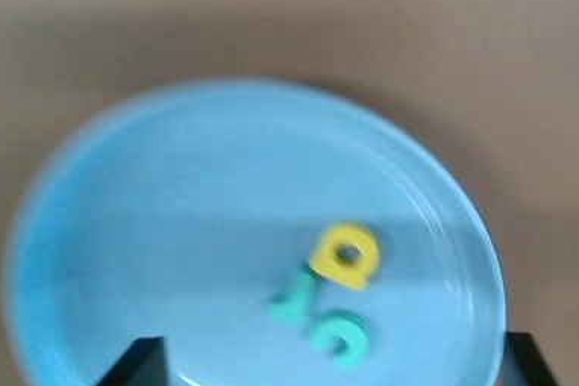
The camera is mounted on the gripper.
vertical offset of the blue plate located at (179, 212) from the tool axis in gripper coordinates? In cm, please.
Shift 2.1 cm up.
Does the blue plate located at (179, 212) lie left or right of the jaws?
From what I can see, left.
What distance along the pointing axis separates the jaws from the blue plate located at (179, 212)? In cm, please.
Around 7.7 cm to go.
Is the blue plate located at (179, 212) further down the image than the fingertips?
No.
